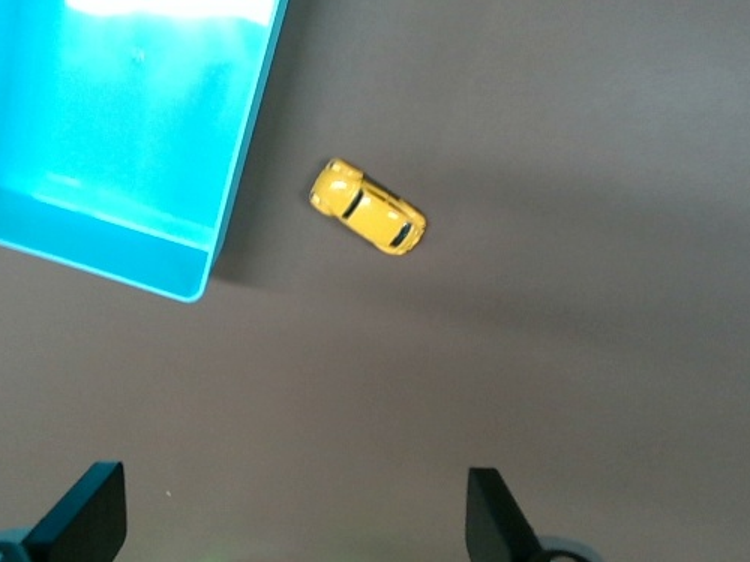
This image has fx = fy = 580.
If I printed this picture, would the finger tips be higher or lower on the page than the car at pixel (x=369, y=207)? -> lower
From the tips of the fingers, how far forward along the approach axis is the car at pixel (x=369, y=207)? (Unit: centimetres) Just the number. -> 34.5
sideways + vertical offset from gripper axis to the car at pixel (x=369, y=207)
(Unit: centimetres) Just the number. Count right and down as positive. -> [4.1, -9.5]
